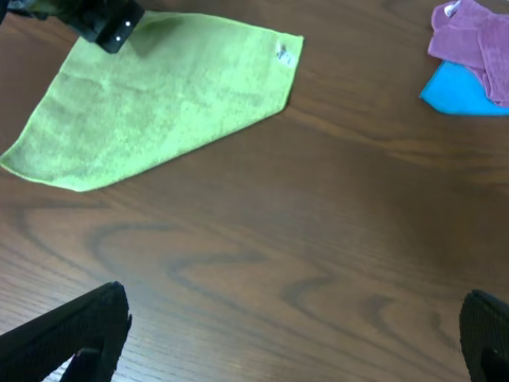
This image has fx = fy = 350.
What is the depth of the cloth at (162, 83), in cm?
46.4
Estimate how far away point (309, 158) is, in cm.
45.0
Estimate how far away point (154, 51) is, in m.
0.479
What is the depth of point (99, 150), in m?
0.427
